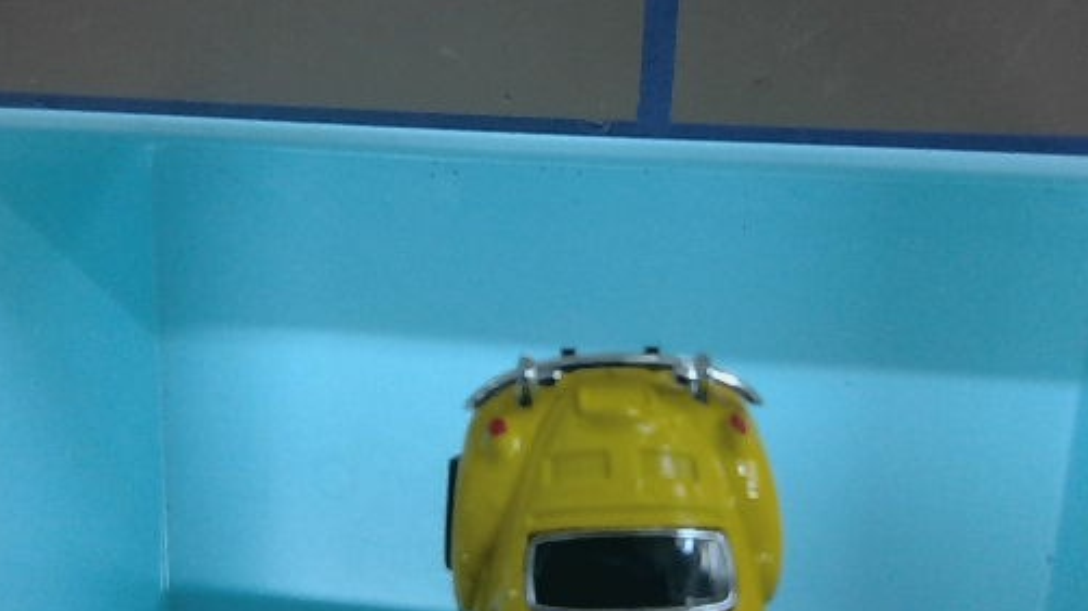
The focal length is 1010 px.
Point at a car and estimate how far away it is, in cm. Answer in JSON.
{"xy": [616, 536], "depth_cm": 12.5}
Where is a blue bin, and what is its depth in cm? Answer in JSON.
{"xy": [209, 339], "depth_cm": 33.6}
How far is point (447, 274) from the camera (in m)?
0.322
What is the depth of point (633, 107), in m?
0.305
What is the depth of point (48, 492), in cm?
29.3
